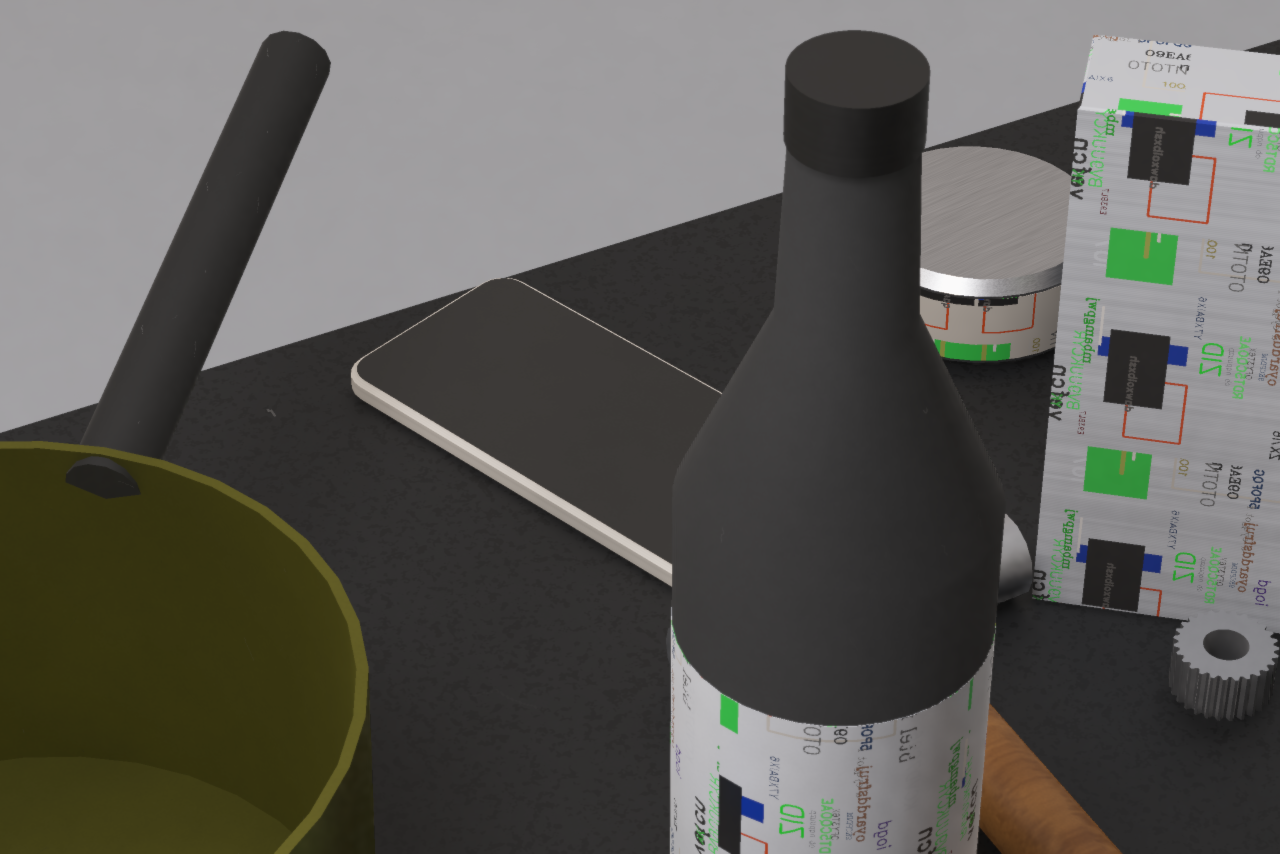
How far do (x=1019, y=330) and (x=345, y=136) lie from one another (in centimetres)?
147.3

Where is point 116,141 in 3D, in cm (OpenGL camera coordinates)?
(-39.1, 21.3, -251.2)

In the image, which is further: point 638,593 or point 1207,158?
point 638,593

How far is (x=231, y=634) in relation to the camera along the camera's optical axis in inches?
35.81

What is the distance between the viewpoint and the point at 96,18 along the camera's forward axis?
8.688 feet

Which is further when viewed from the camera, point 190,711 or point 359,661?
point 190,711

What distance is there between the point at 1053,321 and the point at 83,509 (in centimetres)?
35.1

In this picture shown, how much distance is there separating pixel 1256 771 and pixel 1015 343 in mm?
195

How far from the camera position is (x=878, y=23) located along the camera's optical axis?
2640 millimetres

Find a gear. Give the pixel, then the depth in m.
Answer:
(1223, 665), 0.972 m

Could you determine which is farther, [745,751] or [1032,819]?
[1032,819]

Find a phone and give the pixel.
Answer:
(548, 411)

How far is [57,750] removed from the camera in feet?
3.146

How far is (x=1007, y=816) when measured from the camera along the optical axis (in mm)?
918

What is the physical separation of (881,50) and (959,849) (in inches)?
8.30

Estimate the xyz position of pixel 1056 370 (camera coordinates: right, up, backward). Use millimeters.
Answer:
(119, 16, -963)

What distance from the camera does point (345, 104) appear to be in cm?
255.1

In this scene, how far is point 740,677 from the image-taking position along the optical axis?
76.0 centimetres

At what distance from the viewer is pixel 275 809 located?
3.079 ft
